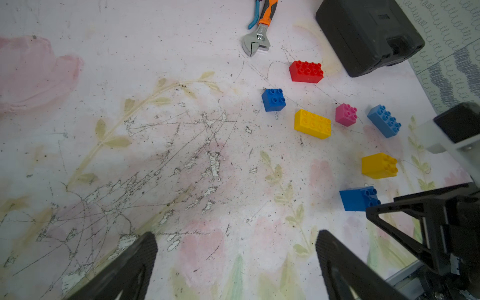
For the fingertips to be even with the blue brick seen at (x=380, y=117), the arm must advance 29 centimetres.
Between the pink brick seen at (x=345, y=116) and the small yellow brick seen at (x=312, y=124), the closer to the fingers is the small yellow brick.
Compared with the fingertips, the blue brick seen at (x=380, y=117) sits off to the side by 31 centimetres to the right.
